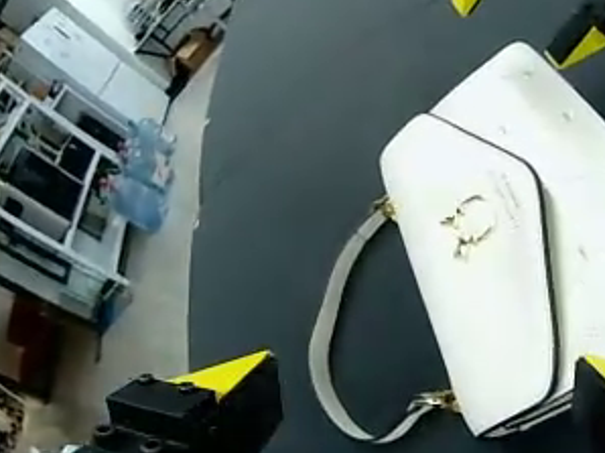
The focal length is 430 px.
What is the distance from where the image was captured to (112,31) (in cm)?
480.6

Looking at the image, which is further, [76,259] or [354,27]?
[76,259]

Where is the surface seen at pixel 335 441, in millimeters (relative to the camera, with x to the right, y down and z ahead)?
(16, 153, 281)

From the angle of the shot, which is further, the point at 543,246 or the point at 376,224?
the point at 376,224

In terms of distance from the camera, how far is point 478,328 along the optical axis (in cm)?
18.1

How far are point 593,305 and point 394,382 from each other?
154mm

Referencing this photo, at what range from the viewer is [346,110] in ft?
1.489

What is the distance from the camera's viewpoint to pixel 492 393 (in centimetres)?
16.3

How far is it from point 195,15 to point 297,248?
5431 mm

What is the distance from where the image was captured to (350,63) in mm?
500

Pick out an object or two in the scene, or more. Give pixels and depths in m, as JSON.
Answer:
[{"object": "strap", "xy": [321, 338], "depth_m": 0.322}, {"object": "bag", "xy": [557, 248], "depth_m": 0.166}]

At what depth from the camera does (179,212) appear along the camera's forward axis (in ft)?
10.099

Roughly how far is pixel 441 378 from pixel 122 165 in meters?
3.538

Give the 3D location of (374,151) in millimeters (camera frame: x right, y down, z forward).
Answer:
(65, -69, 387)

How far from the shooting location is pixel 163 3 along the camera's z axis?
4882 millimetres

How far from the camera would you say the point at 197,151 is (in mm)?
3384

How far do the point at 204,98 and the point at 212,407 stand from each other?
14.138 ft

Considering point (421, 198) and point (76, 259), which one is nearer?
point (421, 198)
